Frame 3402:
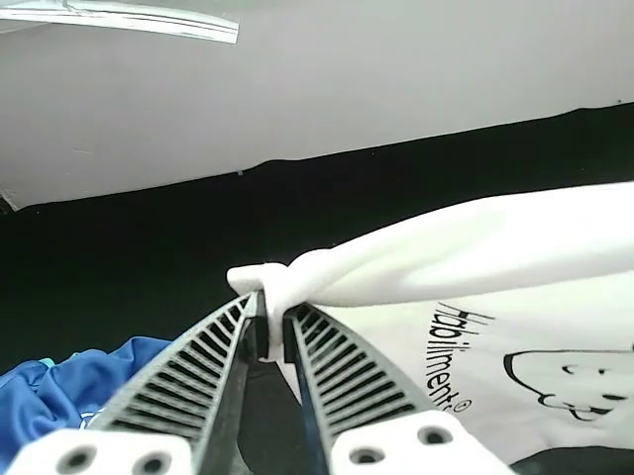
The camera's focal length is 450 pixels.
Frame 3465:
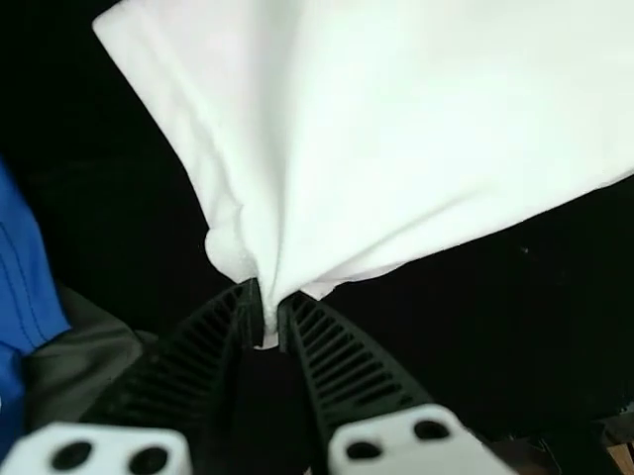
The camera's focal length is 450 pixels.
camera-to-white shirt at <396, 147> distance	16cm
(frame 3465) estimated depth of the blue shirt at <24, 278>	20cm
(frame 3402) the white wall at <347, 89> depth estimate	61cm
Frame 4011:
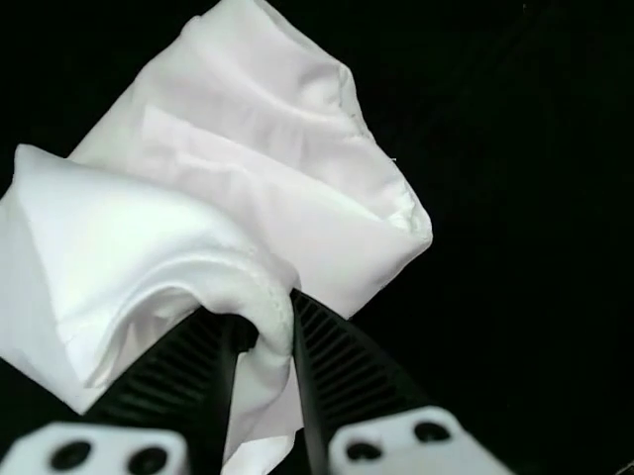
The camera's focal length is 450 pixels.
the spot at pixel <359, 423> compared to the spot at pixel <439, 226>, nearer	The spot at pixel <359, 423>
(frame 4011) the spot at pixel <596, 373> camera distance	18cm
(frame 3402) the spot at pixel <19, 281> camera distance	63cm
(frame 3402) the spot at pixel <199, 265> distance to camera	59cm
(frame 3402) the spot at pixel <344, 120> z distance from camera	64cm
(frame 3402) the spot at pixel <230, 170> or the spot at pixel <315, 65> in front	The spot at pixel <315, 65>
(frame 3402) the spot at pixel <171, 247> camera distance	63cm
